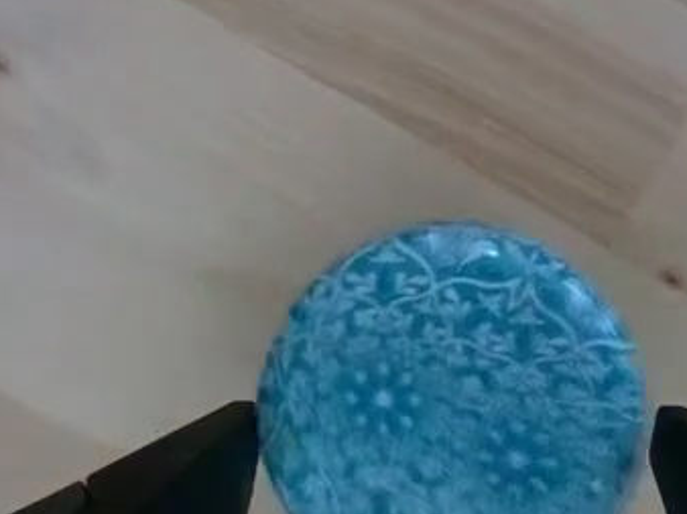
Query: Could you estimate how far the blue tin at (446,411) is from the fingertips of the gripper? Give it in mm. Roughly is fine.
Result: 7
